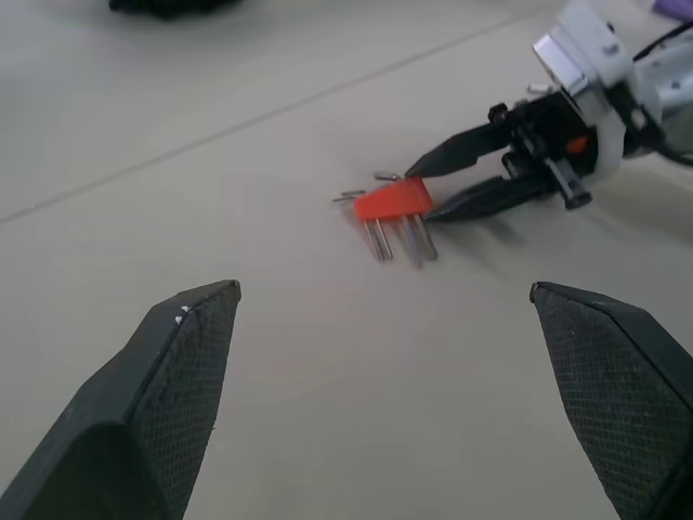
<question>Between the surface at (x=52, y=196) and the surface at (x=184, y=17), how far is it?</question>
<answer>roughly 25.2 cm</answer>
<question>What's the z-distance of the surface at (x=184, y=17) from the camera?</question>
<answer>Maybe 41.0 cm.</answer>
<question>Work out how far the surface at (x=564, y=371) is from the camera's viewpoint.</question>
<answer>Approximately 8.9 cm.</answer>
